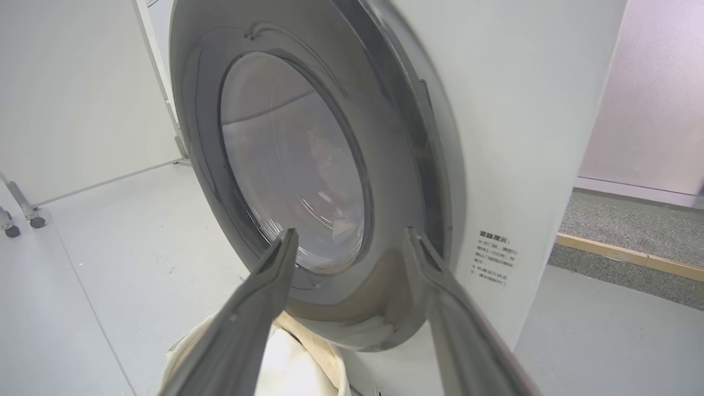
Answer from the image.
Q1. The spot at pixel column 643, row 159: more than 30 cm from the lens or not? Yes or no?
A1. Yes.

